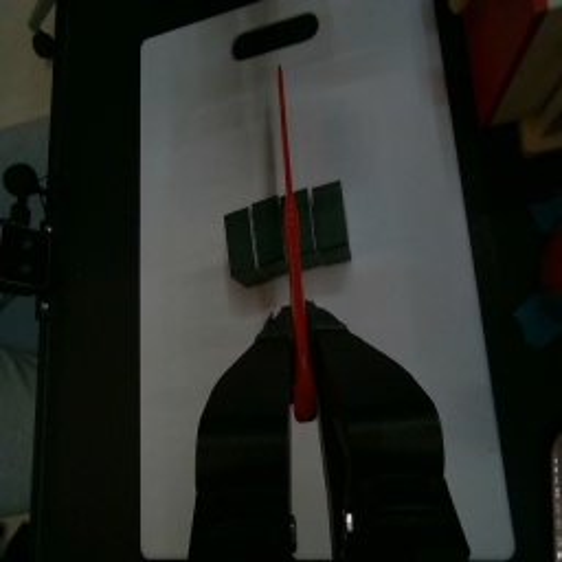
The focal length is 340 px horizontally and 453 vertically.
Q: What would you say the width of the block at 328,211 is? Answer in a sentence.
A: It's about 2.0 cm across.
